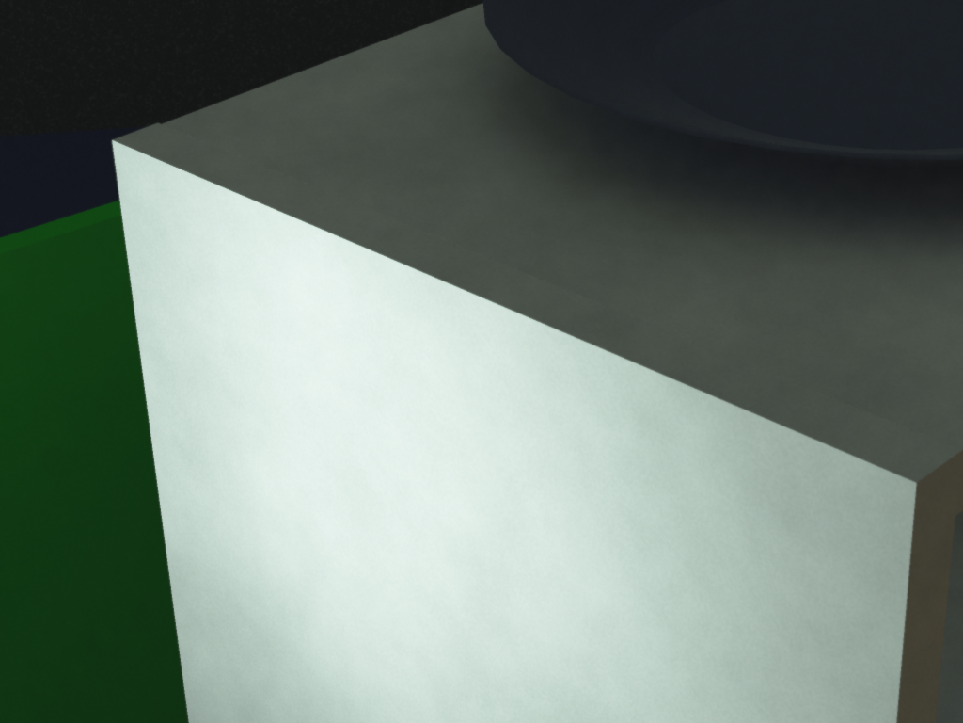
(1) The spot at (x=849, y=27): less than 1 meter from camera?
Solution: Yes.
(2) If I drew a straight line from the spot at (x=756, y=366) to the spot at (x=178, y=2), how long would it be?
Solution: Around 3.072 meters.
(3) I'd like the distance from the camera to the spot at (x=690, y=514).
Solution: It's roughly 0.462 meters from the lens.
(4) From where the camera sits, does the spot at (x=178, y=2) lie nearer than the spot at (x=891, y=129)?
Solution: No.
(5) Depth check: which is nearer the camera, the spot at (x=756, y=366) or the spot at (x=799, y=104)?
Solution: The spot at (x=756, y=366), I think.
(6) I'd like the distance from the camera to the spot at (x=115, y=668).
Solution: That's 1.378 meters.
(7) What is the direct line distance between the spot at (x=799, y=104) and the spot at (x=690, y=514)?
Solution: Best guess: 0.160 meters.
